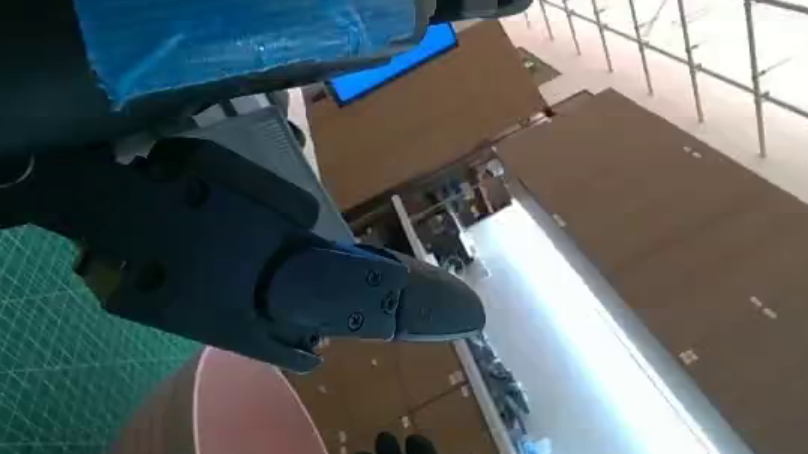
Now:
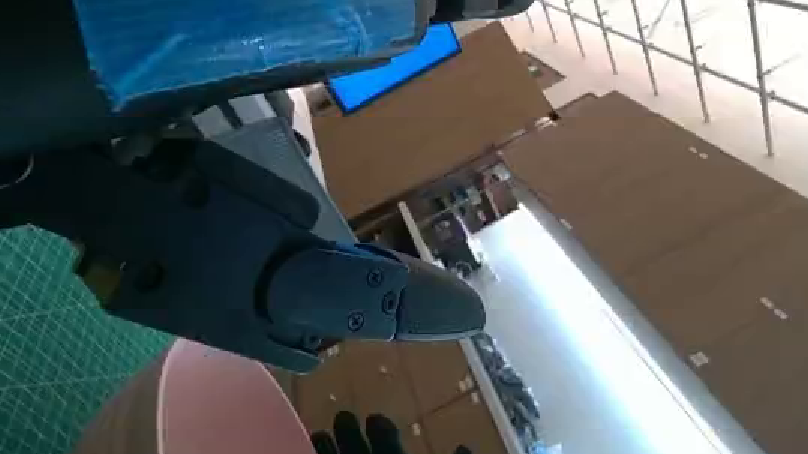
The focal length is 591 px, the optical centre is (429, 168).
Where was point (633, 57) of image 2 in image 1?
[629, 55]
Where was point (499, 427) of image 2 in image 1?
[488, 421]
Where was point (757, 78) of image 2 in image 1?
[752, 79]
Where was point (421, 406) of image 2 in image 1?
[412, 400]
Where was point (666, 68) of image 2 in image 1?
[661, 66]
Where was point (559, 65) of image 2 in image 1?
[555, 61]
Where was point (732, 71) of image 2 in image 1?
[727, 71]
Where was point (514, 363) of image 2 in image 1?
[504, 357]
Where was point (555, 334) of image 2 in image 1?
[546, 330]
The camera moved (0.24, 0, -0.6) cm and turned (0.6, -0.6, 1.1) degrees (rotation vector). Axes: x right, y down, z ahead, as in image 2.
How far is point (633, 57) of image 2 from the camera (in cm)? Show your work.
Same point in image 1: (629, 55)
Lens distortion: small
With the camera's turn undone = (629, 55) rotated by (-0.6, 0.6, -1.1) degrees = (633, 57)
Shift in x = 633 - 633 = 0 px, too small to triangulate
Estimated depth ≈ 440.5 cm
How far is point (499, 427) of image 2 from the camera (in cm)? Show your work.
Same point in image 1: (488, 421)
Lens distortion: small
With the camera's turn undone = (488, 421) rotated by (-0.6, 0.6, -1.1) degrees = (499, 427)
Shift in x = 499 - 499 = 0 px, too small to triangulate
Estimated depth ≈ 221.9 cm
